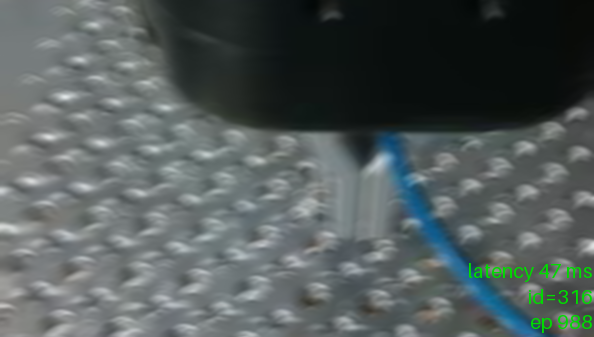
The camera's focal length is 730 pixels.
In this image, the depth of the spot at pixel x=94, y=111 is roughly 287 mm.
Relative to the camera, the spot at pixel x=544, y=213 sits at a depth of 258 mm.
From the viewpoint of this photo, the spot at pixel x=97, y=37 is 310 mm away.
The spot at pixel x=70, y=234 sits 256 mm from the camera.
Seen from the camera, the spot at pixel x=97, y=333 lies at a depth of 235 mm.
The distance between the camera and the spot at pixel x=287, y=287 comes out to 243 mm.
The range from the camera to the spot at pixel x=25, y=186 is 267 mm.
